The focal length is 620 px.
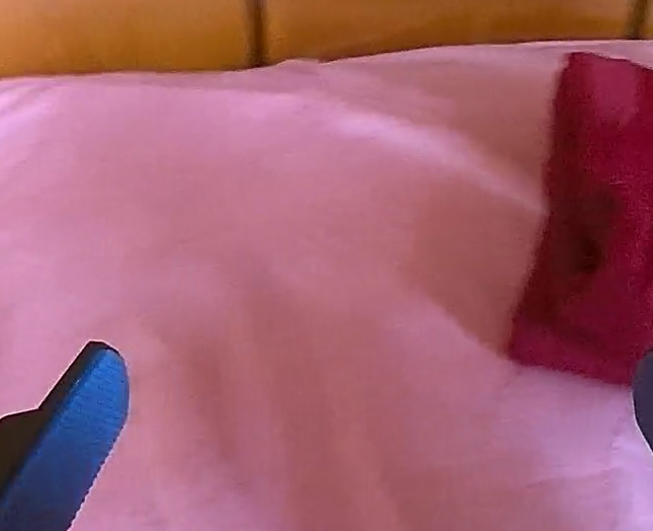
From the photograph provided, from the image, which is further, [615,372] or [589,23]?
[589,23]

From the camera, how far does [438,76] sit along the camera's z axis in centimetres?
44.4

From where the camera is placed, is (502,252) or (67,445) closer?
(67,445)

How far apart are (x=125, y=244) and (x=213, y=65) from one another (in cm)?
26.4

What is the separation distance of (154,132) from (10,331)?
165 millimetres

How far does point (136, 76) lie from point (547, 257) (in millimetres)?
340

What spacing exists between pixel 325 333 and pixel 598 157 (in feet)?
0.543

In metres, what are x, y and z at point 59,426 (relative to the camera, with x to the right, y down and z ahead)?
(-0.042, 0.026, 0.088)

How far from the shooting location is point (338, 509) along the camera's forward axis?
0.219 meters

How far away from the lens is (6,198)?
0.339m

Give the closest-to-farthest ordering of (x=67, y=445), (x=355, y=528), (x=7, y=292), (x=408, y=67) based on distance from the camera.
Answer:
1. (x=67, y=445)
2. (x=355, y=528)
3. (x=7, y=292)
4. (x=408, y=67)

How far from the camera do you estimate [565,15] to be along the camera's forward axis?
0.520 meters

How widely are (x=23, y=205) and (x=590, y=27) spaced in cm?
51.4

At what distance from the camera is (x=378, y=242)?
0.322 metres

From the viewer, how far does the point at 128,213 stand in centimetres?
33.4

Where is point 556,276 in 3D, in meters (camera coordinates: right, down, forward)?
(0.098, 0.006, 0.255)

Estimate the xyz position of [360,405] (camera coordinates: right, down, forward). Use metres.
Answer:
(0.014, 0.059, 0.255)

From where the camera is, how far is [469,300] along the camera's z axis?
0.962ft

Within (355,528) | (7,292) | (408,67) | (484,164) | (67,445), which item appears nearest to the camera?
(67,445)

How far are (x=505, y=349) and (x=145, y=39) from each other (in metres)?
0.406

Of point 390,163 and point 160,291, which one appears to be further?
point 390,163

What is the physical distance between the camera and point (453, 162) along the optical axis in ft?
1.170

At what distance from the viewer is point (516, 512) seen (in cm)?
21.3
